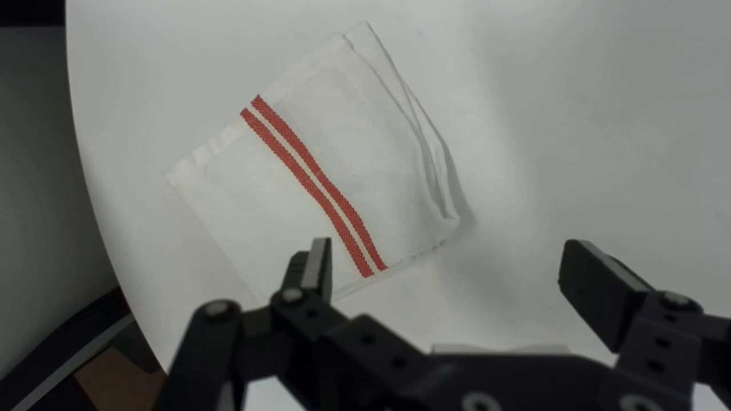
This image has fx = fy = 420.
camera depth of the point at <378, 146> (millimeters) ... 256
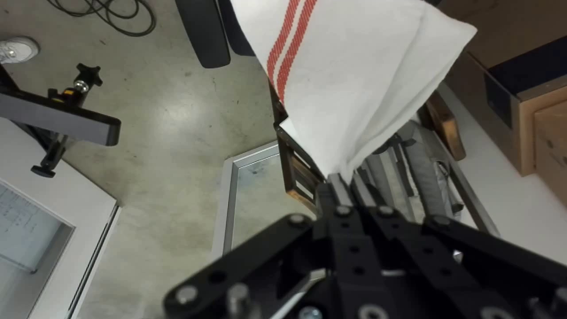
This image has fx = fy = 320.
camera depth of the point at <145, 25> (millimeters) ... 1577
